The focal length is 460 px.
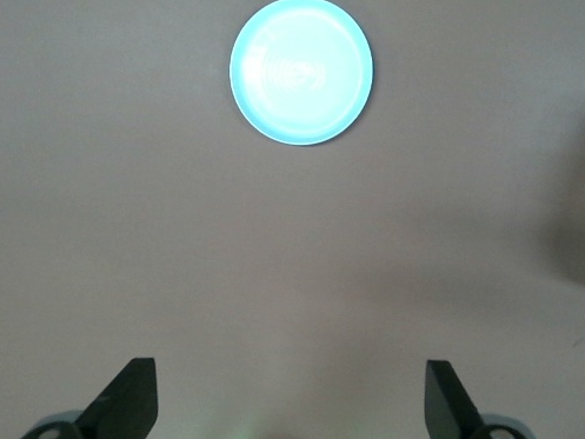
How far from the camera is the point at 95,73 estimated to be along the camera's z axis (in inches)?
25.20

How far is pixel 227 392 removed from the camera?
71.3 cm

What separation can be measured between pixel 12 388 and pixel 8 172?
35.4cm

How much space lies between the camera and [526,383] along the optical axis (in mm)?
645

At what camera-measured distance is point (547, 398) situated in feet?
2.118

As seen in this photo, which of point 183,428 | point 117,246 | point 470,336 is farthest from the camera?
point 183,428

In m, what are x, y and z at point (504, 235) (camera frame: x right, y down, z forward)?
(0.290, 0.023, 0.607)

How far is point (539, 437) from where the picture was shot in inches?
25.97

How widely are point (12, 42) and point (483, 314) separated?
0.761 metres

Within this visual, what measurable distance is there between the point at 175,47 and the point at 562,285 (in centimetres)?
62.1

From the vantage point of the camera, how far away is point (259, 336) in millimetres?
686

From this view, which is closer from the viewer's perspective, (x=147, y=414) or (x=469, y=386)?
(x=147, y=414)

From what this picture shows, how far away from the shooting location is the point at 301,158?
2.048 ft

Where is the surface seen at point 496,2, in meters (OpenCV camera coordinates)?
(0.255, -0.272, 0.551)

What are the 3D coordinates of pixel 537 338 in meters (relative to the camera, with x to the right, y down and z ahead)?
(0.349, 0.170, 0.630)

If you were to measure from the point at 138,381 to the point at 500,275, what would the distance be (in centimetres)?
58.6

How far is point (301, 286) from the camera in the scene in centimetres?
66.2

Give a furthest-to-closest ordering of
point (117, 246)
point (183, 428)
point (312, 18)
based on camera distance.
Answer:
point (183, 428) > point (117, 246) > point (312, 18)

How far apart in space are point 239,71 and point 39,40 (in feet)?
0.942

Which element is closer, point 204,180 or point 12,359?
point 204,180

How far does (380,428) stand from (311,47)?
563mm

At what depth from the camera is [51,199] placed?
0.687 meters

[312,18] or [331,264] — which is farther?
[331,264]
